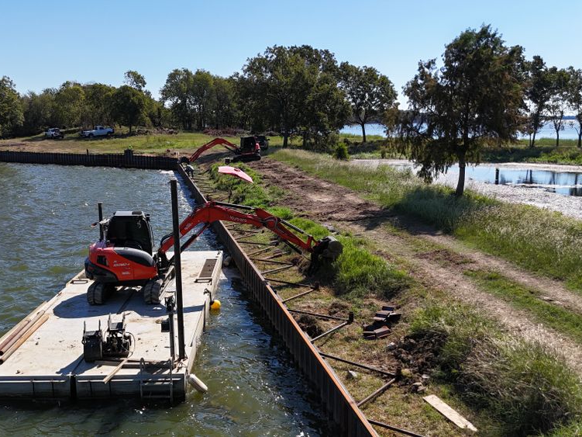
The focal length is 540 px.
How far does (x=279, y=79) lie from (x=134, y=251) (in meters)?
52.6

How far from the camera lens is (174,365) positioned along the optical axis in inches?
460

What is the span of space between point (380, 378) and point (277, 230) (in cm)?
690

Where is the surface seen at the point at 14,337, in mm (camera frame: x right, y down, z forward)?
(-6667, 2861, 12637)

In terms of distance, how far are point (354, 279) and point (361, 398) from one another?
20.1 feet

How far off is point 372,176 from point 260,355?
25.1m

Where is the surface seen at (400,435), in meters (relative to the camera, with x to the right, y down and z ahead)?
(1.90, 3.78, 9.57)

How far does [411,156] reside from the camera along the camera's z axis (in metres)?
32.1

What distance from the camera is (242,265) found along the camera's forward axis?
20.4 m

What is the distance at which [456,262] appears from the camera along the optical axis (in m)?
17.9

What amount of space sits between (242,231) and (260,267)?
6.08 meters

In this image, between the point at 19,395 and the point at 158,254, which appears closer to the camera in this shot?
the point at 19,395

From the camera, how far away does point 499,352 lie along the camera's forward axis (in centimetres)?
1078

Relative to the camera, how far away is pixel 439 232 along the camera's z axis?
72.9 feet

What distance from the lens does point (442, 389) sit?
10811 millimetres

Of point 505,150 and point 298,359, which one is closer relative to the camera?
point 298,359

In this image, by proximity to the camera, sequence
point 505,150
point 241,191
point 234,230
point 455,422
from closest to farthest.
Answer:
point 455,422 → point 234,230 → point 241,191 → point 505,150

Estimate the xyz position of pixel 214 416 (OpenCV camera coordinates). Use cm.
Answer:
(-161, 414, 1125)

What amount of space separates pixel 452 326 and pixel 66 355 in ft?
28.5

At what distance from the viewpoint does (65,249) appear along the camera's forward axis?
2428cm

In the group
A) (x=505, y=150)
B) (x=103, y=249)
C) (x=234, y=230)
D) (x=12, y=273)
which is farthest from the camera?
(x=505, y=150)

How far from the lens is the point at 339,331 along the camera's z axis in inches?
543

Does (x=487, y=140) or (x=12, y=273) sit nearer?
(x=12, y=273)
